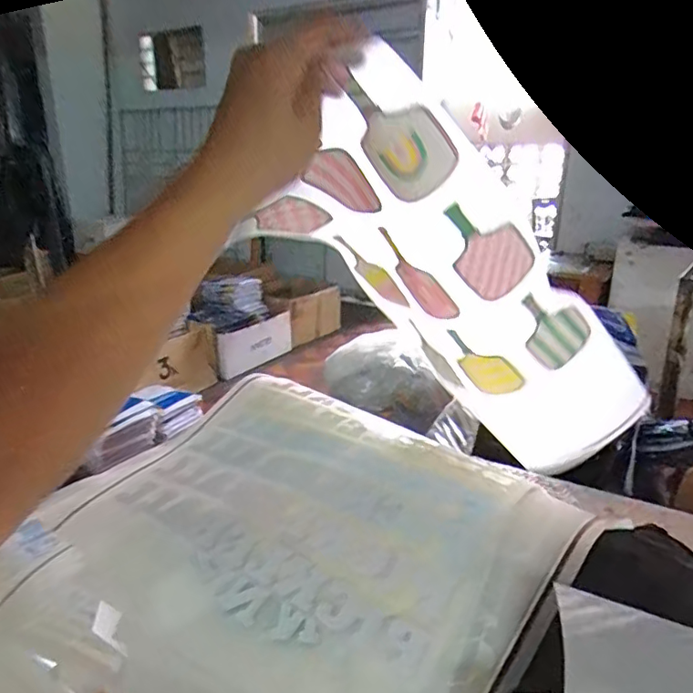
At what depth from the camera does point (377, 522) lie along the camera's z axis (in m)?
0.46

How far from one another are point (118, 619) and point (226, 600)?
0.09 metres

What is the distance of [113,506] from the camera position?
516mm

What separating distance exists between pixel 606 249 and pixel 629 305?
0.27 meters

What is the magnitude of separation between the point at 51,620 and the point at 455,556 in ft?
1.68

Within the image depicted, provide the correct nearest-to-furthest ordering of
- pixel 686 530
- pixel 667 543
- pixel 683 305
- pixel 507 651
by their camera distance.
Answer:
pixel 507 651
pixel 667 543
pixel 686 530
pixel 683 305

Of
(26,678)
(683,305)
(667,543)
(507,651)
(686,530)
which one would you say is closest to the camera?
(507,651)

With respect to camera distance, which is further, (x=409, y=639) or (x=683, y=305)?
(x=683, y=305)

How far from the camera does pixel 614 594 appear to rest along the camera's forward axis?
38.8 centimetres

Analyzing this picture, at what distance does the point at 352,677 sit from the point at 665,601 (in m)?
0.22

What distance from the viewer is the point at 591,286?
2.36m

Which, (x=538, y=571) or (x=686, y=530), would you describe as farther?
(x=686, y=530)

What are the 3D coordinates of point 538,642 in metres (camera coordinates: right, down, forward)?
(0.132, 0.203, 0.380)

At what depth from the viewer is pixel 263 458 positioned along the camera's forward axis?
0.55m

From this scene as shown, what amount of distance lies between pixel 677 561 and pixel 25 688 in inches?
27.40

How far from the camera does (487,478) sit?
49.4 cm

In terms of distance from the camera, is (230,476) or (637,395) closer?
(230,476)

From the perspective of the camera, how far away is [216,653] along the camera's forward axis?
0.41 m

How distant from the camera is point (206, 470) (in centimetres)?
53.8

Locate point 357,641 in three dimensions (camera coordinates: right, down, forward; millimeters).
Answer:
(8, 210, 394)

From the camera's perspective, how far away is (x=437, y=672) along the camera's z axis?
377 mm

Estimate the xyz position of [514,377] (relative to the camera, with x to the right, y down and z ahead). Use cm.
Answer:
(17.7, 3.2, 58.3)

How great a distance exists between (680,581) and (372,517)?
0.786 feet
